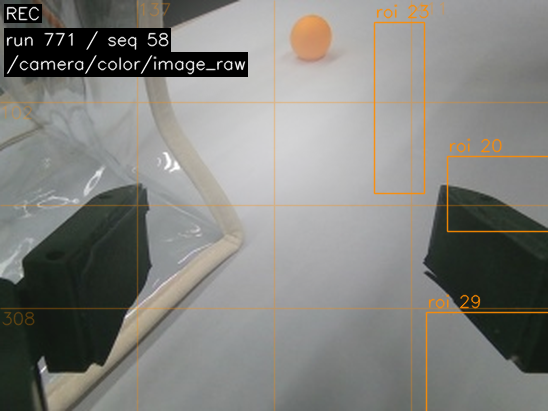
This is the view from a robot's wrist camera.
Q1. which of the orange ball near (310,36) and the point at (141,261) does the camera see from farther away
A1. The orange ball near (310,36).

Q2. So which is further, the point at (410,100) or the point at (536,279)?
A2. The point at (410,100).

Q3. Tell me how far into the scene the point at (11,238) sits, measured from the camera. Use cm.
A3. 21 cm.

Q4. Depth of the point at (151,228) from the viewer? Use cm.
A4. 21 cm.

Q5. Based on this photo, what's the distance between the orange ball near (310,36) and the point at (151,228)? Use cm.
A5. 24 cm.

